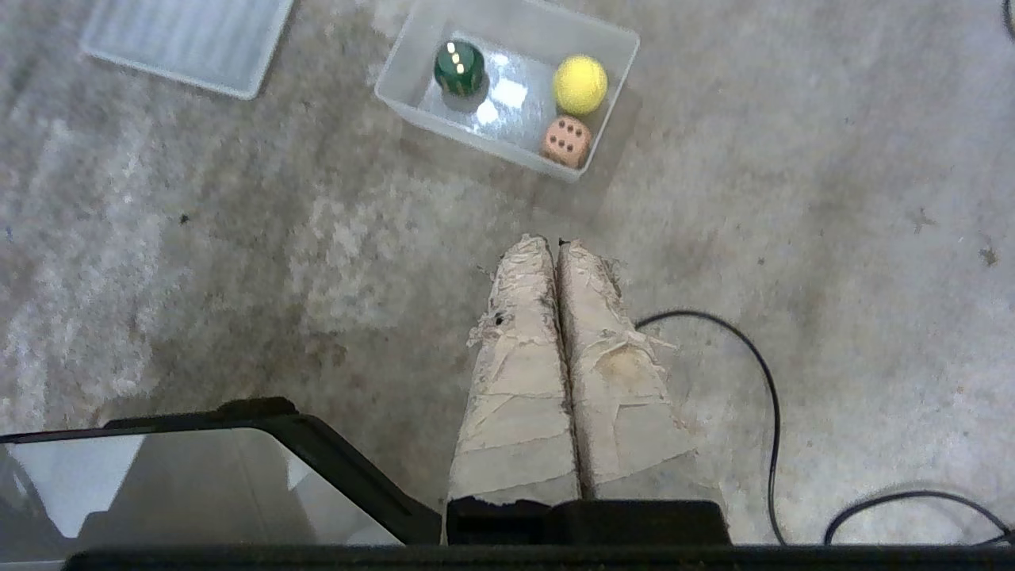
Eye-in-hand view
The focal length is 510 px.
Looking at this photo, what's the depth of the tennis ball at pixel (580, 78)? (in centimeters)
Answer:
58.7 centimeters
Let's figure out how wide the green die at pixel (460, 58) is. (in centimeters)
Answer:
6.0 centimeters
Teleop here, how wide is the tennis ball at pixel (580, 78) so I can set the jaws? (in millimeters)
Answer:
62 millimeters
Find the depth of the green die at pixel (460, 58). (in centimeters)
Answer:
60.5 centimeters
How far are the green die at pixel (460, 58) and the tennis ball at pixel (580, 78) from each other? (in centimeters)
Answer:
14.5 centimeters
